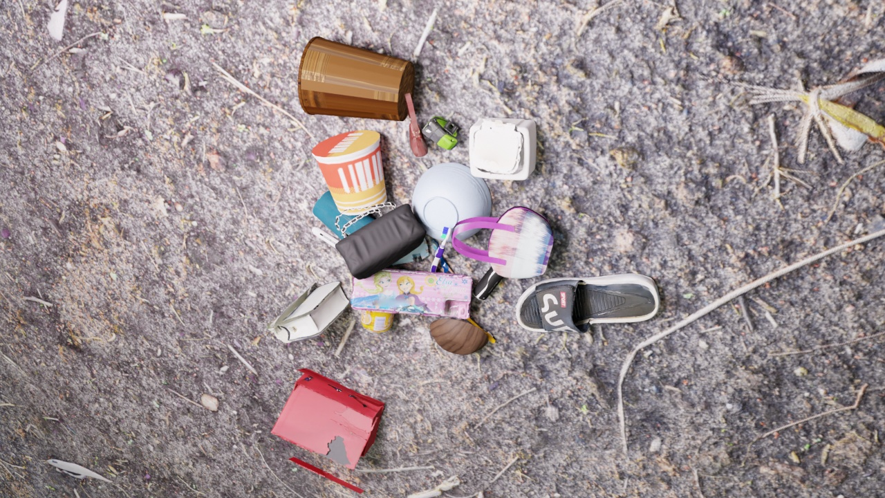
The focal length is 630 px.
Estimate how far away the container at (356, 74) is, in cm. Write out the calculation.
Opposite edges: (300, 65), (413, 92)
Real size ~ 19.8 cm
Size in the image = sqrt((413 - 300)**2 + (92 - 65)**2) = 116 px
Distance from the camera = focal length * real size / size in the image = 630 * 19.8 / 116 = 107.5 cm
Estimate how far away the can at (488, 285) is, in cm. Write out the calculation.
Opposite edges: (496, 273), (476, 298)
Real size ~ 6.2 cm
Size in the image = sqrt((496 - 476)**2 + (298 - 273)**2) = 32 px
Distance from the camera = focal length * real size / size in the image = 630 * 6.2 / 32 = 122.1 cm
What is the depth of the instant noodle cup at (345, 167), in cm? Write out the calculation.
Opposite edges: (340, 133), (373, 206)
Real size ~ 14.6 cm
Size in the image = sqrt((373 - 340)**2 + (206 - 133)**2) = 80 px
Distance from the camera = focal length * real size / size in the image = 630 * 14.6 / 80 = 115.0 cm
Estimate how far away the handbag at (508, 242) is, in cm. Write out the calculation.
Opposite edges: (451, 242), (553, 242)
Real size ~ 17.9 cm
Size in the image = 553 - 451 = 102 px
Distance from the camera = focal length * real size / size in the image = 630 * 17.9 / 102 = 110.6 cm
